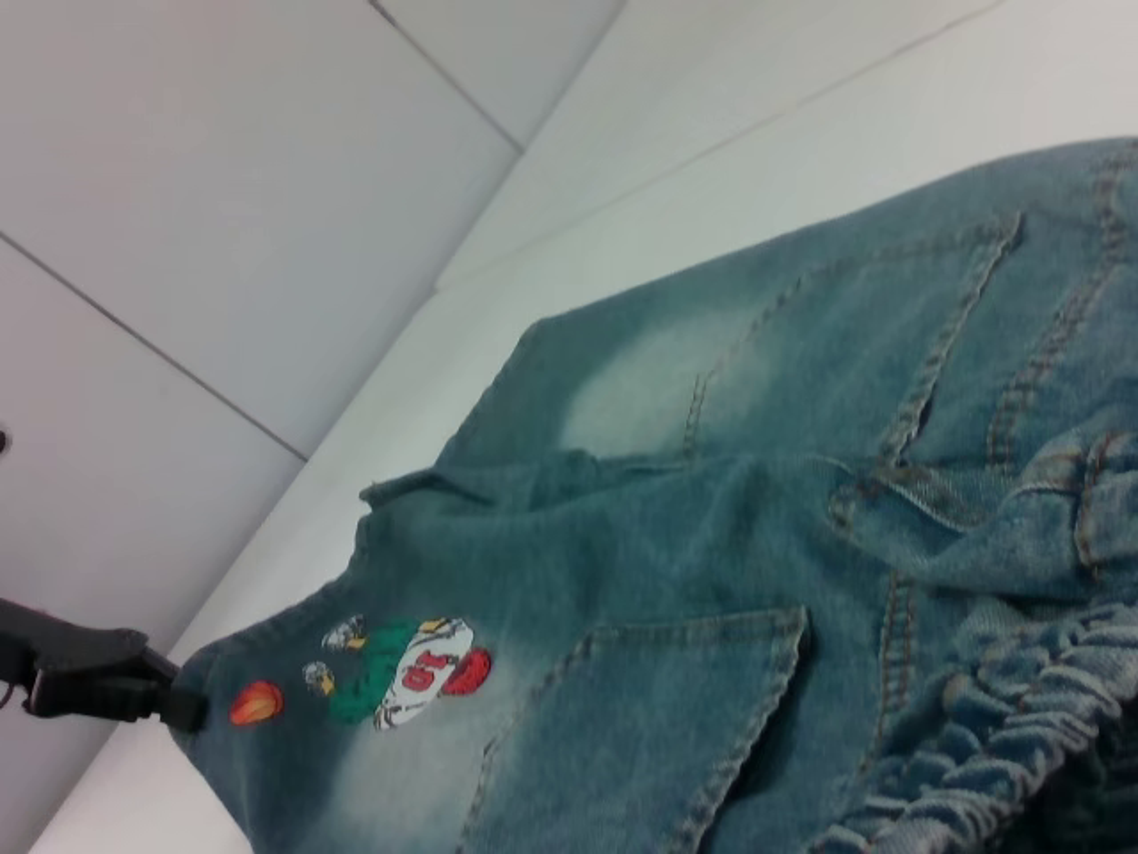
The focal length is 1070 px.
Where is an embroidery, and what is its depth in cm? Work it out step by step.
Location: (258, 703)
Edges: (230, 716), (279, 691)
Size in pixels = √((279 − 230)² + (716 − 691)²) = 55 px
True size ≈ 2.5 cm
Depth = focal length × true size ÷ size in pixels = 1070 × 2.5 ÷ 55 = 48.6 cm
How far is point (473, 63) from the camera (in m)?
1.06
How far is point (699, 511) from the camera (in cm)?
36.4
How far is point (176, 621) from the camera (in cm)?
89.0
